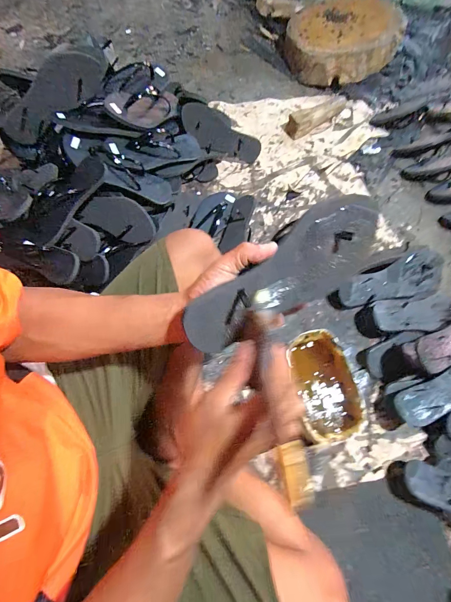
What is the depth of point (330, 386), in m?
0.553
